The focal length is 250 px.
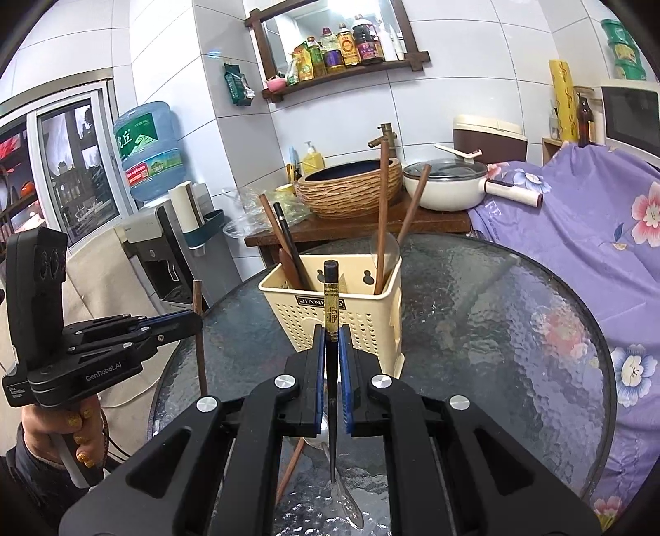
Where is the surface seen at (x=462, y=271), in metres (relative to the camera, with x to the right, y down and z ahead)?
(0.265, 0.010, 0.457)

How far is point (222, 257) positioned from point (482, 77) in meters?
1.403

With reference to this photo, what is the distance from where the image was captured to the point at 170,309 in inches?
39.45

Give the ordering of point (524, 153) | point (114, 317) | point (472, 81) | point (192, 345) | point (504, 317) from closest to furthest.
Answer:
point (114, 317)
point (504, 317)
point (192, 345)
point (524, 153)
point (472, 81)

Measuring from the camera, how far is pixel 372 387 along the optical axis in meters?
0.076

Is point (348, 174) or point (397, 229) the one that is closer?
point (397, 229)

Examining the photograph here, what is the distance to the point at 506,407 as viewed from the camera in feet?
0.680

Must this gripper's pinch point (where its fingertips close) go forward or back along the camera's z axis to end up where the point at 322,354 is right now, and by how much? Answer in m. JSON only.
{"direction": "back", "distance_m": 0.033}

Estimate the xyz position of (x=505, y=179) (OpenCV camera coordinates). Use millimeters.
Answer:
(511, -250, 579)

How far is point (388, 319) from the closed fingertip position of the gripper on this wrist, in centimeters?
11.1

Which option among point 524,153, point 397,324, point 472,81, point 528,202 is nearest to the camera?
point 397,324

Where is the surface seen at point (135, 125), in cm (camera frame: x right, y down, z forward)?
(-70.9, -51.3, 61.4)

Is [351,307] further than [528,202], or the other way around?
[528,202]

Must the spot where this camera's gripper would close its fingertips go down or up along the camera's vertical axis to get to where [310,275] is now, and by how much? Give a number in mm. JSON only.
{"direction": "up", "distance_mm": 25}

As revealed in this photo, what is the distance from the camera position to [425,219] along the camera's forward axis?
27.70 inches

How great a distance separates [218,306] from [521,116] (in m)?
1.354

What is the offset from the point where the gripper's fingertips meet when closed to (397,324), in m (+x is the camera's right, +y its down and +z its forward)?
(0.070, 0.025, 0.128)

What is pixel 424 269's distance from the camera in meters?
0.497

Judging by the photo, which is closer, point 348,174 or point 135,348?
point 135,348

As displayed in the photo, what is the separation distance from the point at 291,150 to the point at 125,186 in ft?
2.747

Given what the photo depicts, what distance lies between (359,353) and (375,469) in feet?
0.677

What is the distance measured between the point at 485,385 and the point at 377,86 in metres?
1.129

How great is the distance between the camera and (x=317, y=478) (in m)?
0.200

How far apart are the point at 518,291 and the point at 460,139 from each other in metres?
0.656

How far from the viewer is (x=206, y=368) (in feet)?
1.258

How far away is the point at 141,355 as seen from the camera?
119 millimetres

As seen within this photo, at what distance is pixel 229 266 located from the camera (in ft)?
3.576
